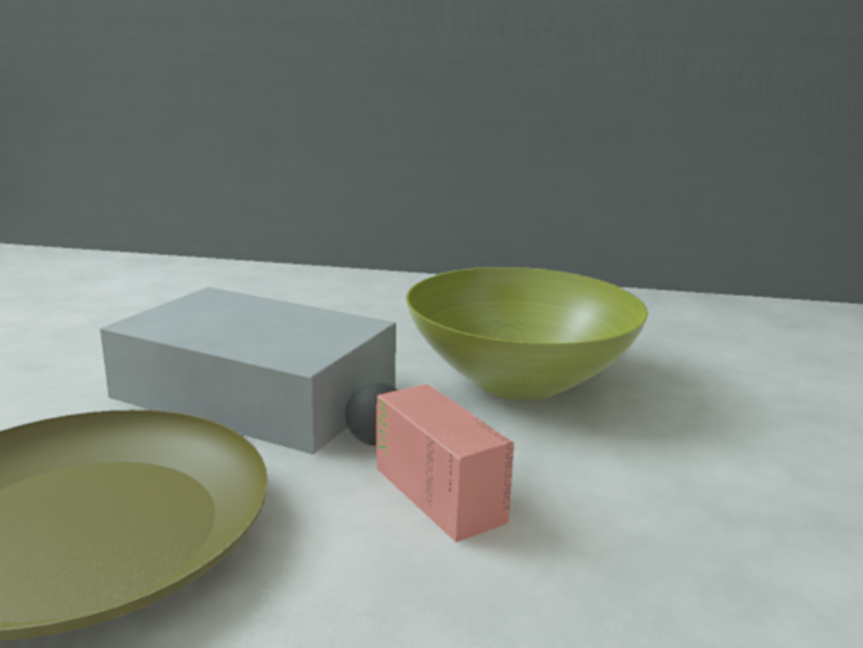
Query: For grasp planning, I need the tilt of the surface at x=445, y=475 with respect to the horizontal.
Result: Around 90 degrees
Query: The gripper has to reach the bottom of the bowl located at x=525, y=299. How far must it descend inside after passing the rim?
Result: Around 0.062 metres
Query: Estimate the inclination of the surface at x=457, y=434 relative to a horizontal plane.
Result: Around 0 degrees
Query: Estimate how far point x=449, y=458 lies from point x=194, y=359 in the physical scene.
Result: Around 0.197 metres
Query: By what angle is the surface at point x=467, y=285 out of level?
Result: Around 65 degrees
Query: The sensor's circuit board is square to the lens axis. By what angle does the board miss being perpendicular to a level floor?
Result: Around 20 degrees
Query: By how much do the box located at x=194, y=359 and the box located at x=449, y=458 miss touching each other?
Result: Around 0.042 metres
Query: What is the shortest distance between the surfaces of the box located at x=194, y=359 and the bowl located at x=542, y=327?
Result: Around 0.011 metres
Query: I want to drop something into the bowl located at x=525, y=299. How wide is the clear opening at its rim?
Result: Around 0.171 metres
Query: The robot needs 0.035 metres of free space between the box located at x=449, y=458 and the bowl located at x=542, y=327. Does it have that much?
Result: Yep
